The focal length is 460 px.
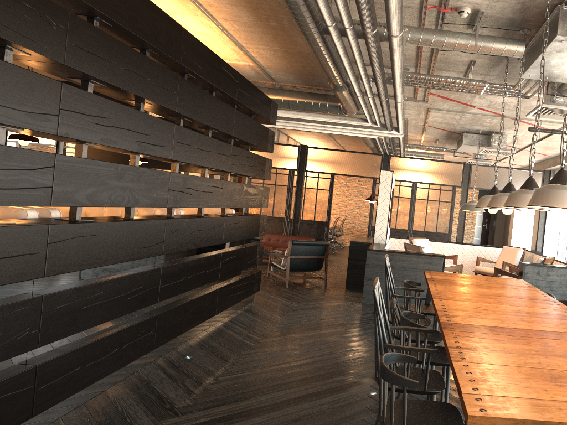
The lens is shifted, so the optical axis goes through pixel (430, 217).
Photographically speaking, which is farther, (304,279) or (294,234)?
(294,234)

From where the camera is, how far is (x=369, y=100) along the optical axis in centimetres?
550

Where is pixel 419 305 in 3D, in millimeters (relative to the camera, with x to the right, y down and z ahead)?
(-81, 775, 4027)

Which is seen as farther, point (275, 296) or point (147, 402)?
point (275, 296)

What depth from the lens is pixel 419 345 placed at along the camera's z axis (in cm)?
343

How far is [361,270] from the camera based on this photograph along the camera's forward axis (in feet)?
26.4

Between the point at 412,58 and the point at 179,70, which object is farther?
the point at 412,58

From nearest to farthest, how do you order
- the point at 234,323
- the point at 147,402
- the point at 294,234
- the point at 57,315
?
1. the point at 57,315
2. the point at 147,402
3. the point at 234,323
4. the point at 294,234

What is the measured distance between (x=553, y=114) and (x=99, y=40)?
426 centimetres

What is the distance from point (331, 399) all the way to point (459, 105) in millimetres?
4794

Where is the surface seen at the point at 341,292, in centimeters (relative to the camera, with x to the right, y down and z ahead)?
(-144, 124, 759)

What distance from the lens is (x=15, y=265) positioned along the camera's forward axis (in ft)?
7.55

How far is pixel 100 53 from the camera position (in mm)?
2758

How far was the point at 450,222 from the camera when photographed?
40.0ft

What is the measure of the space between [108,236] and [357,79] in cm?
273

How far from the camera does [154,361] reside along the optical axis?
385cm

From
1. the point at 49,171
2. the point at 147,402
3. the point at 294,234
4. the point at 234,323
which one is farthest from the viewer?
the point at 294,234

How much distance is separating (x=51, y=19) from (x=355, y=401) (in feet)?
9.76

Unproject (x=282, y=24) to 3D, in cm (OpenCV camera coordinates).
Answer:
(-140, -183, 436)

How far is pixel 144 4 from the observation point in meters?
3.15

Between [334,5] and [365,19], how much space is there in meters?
0.97

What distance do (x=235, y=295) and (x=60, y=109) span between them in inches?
132

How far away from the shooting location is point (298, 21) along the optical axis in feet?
11.4
